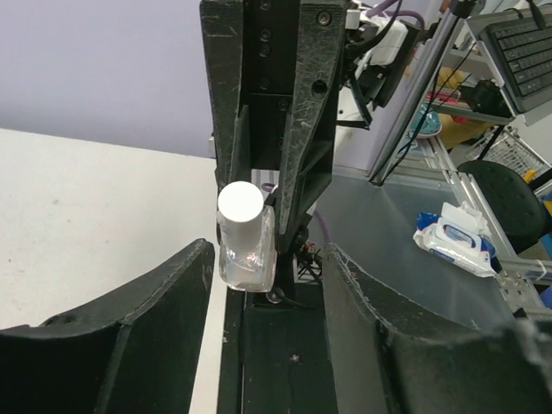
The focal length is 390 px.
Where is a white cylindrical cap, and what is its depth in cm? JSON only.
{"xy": [240, 196], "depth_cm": 13.3}
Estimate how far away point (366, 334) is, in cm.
7.0
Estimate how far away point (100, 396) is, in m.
0.062
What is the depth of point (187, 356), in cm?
11.0
